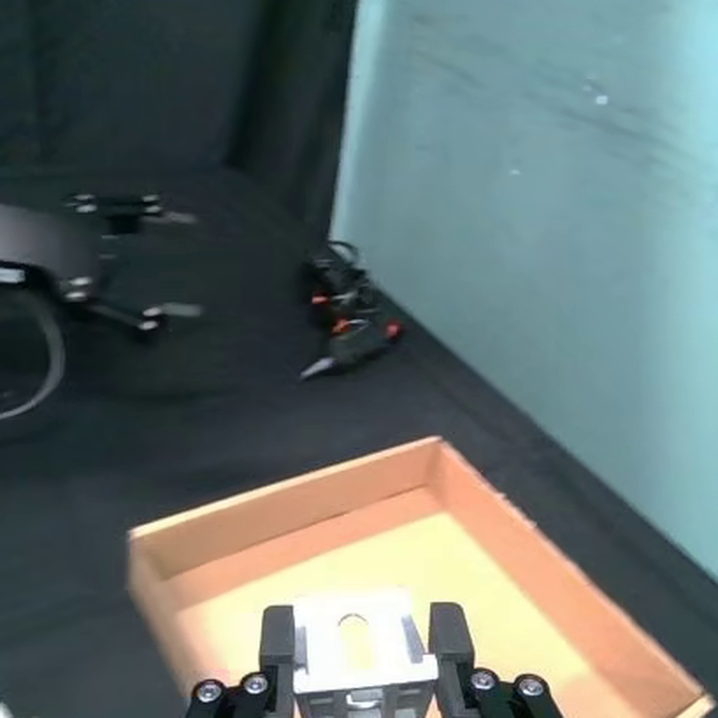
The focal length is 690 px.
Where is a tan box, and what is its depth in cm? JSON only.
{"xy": [408, 518], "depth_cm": 43.0}
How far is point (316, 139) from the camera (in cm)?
105.7
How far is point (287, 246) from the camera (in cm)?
71.5
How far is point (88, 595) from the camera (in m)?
0.346
